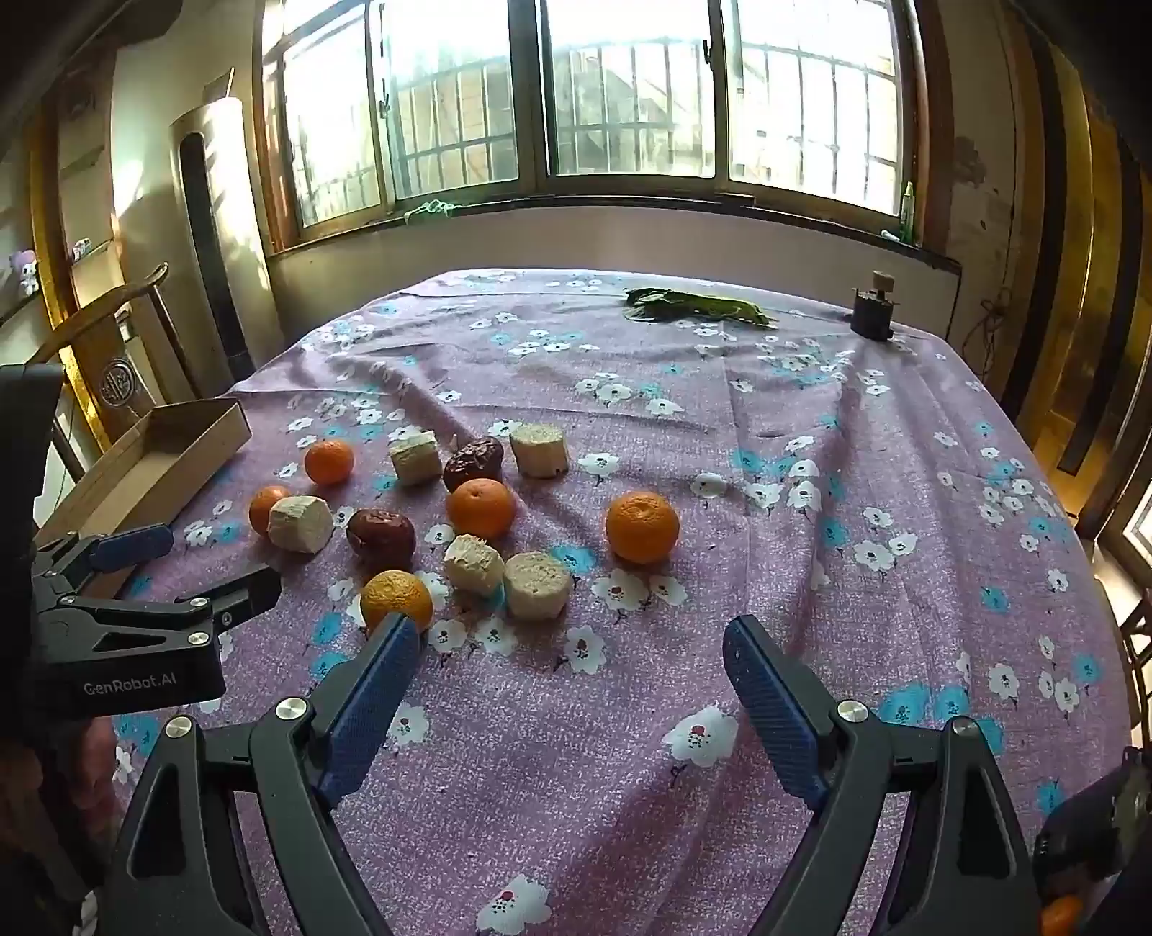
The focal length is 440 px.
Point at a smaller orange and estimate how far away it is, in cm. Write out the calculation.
Pixel: (482, 508)
Opposite edges: (447, 500), (515, 514)
Size in pixels = √((515 - 447)² + (514 - 500)²) = 69 px
Physical size ≈ 3.7 cm
Distance = focal length × physical size / size in pixels = 440 × 3.7 / 69 = 23.6 cm
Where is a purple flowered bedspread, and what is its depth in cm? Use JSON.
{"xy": [577, 775], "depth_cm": 14.0}
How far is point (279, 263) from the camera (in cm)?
156.3
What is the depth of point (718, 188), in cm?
105.5
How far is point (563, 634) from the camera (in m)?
0.187
